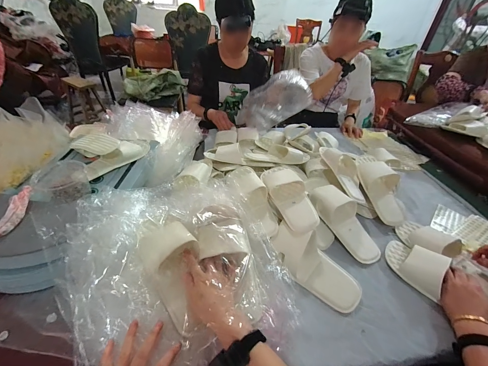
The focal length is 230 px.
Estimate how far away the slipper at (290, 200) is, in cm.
64.9
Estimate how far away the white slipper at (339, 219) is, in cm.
65.0
